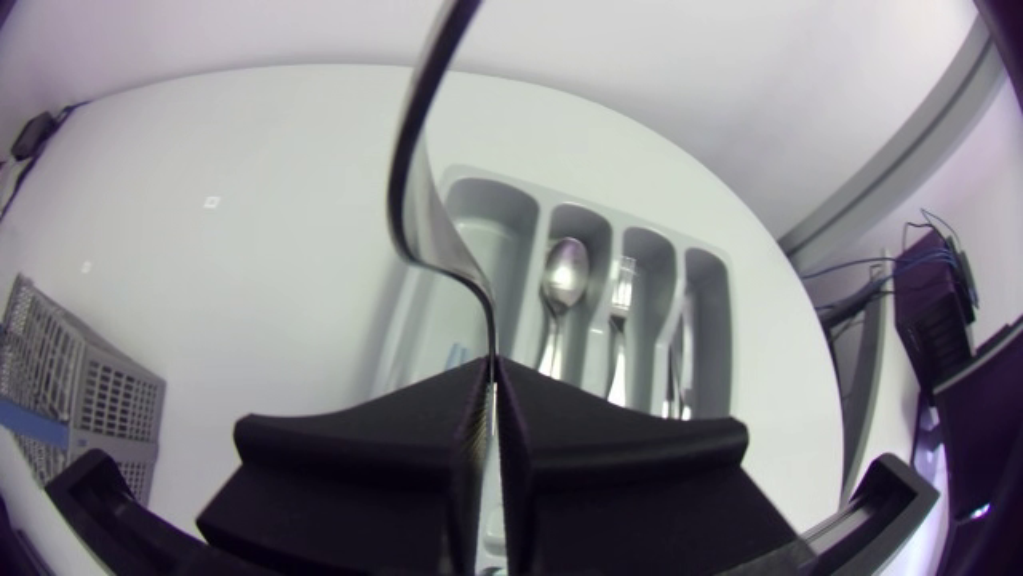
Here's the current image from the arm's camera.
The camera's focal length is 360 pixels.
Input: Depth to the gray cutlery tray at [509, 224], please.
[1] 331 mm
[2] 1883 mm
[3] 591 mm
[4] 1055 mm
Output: [1] 331 mm
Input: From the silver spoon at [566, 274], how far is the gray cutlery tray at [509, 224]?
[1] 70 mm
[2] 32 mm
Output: [1] 70 mm
